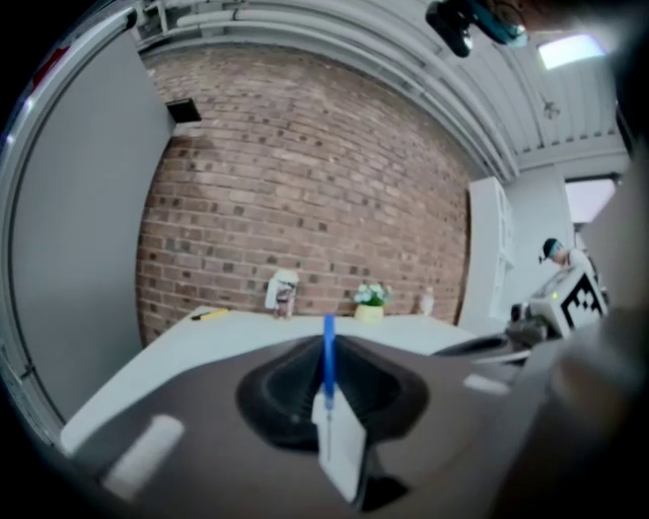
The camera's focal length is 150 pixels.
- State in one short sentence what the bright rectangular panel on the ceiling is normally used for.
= It is normally used to light the room.
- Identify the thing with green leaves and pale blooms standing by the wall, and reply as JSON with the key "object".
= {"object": "potted plant"}
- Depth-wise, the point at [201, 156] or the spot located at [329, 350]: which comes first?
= spot located at [329, 350]
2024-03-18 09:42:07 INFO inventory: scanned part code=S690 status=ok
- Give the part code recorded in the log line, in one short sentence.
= The part code recorded is S690.
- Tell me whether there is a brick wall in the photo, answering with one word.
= Yes
